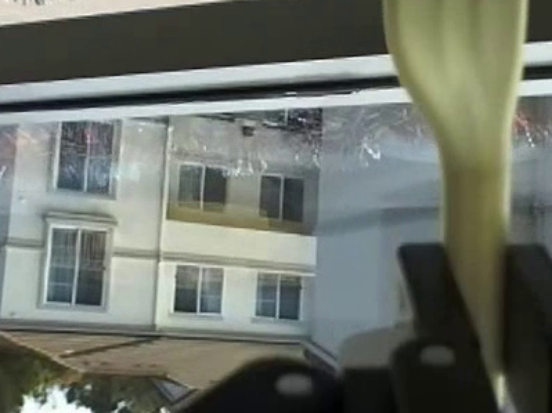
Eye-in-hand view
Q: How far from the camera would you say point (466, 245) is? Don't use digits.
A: six inches
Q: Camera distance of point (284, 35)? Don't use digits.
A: twenty-five inches
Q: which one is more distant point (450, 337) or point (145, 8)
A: point (145, 8)
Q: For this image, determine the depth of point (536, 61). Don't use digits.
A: twenty-four inches
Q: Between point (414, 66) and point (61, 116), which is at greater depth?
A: point (61, 116)
